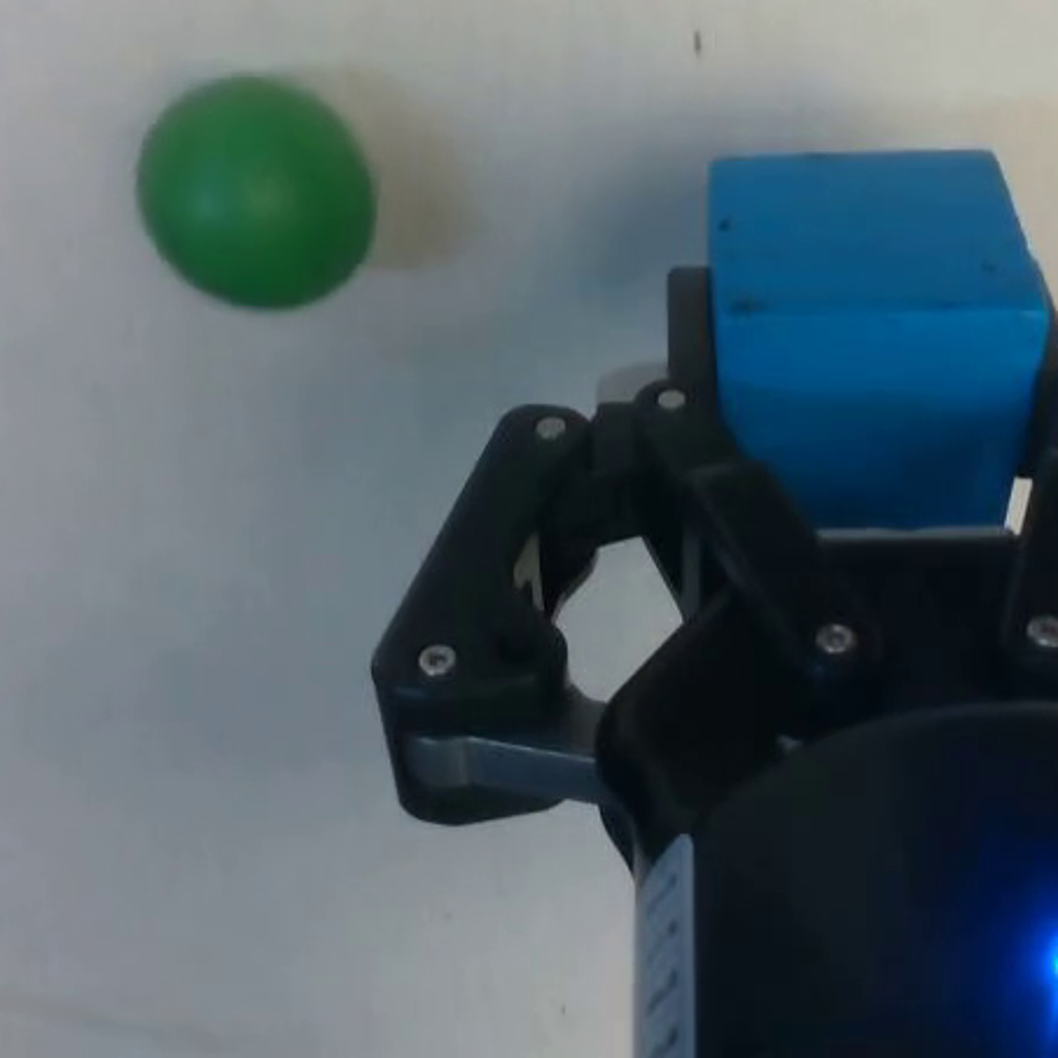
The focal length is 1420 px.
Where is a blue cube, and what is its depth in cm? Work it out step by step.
Position in the image: (874, 323)
Opposite edges: (716, 344), (1048, 337)
Span in pixels = √((1048 - 716)² + (344 - 337)²) = 332 px
Physical span ≈ 4.2 cm
Distance from the camera = focal length × physical span / span in pixels = 1420 × 4.2 / 332 = 18.0 cm
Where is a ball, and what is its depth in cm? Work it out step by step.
Position in the image: (255, 190)
Opposite edges: (177, 273), (337, 113)
Span in pixels = √((337 - 177)² + (273 - 113)²) = 226 px
Physical span ≈ 4.3 cm
Distance from the camera = focal length × physical span / span in pixels = 1420 × 4.3 / 226 = 27.0 cm
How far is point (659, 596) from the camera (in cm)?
38.3
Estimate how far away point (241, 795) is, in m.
0.436
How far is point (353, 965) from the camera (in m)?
0.500
